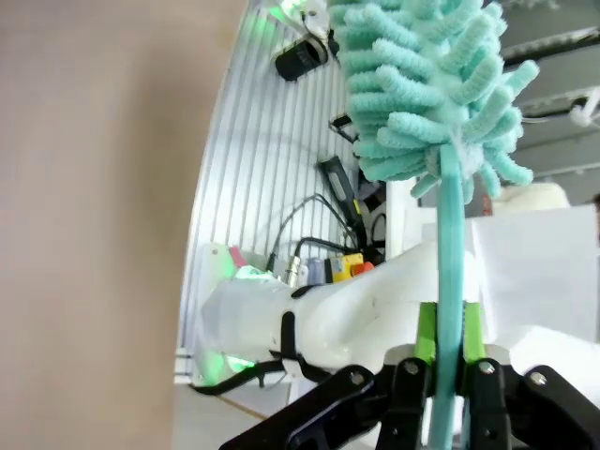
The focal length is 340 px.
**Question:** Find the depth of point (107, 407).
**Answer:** 27.7 centimetres

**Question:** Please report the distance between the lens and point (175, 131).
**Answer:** 41.9 centimetres

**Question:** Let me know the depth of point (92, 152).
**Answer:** 31.6 centimetres

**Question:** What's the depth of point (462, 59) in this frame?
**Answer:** 12.1 centimetres

